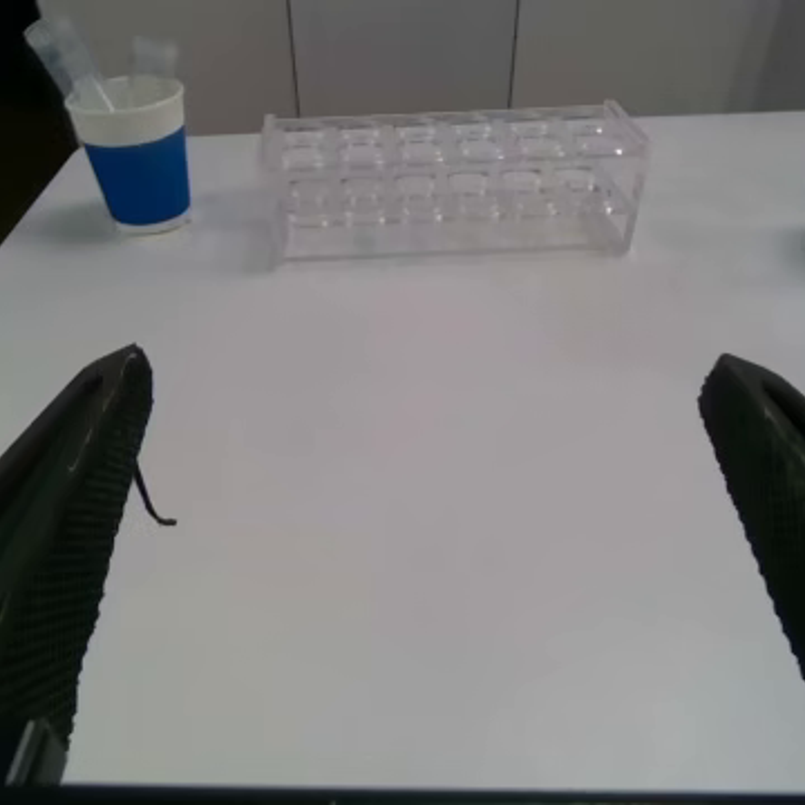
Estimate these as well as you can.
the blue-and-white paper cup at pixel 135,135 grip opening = 6.3 centimetres
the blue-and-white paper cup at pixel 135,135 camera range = 46.9 centimetres
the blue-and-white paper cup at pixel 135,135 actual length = 10.4 centimetres
